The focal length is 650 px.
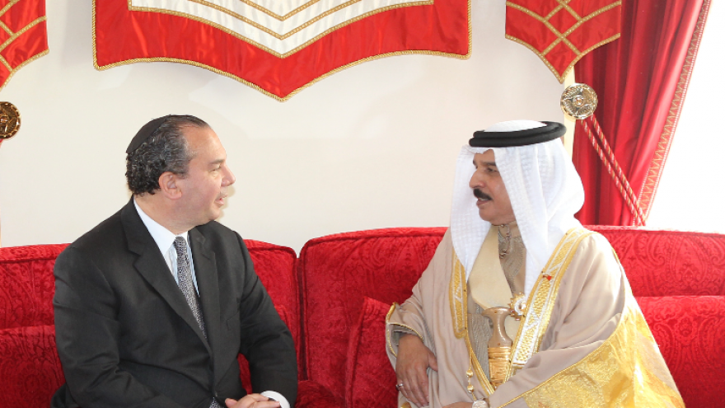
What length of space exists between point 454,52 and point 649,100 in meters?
1.21

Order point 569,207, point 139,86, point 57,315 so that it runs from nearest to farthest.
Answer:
point 57,315 < point 569,207 < point 139,86

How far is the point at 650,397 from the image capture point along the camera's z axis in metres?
2.45

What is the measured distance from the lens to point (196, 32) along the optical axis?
11.4 ft

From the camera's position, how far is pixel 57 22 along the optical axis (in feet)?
11.3

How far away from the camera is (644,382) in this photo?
2.49 meters

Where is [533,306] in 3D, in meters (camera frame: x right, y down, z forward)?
(0.68, 0.40, 2.57)

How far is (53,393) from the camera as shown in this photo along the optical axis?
2.58 metres

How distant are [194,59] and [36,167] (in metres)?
1.02

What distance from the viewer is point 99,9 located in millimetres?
3346

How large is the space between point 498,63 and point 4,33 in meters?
2.71

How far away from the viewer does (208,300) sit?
2.49 m

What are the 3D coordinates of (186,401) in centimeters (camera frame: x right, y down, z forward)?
(-65, 73, 239)

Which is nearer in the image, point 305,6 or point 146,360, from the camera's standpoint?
point 146,360

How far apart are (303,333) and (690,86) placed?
2.79 metres

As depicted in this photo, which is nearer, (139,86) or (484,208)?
(484,208)

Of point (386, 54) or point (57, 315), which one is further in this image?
point (386, 54)

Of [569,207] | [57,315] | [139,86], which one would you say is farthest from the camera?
[139,86]

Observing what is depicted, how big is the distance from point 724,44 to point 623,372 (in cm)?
257

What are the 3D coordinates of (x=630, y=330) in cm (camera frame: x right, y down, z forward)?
(100, 47, 243)

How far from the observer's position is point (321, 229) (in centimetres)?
386

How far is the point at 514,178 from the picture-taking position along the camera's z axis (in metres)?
2.71

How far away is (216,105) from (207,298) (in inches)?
58.9
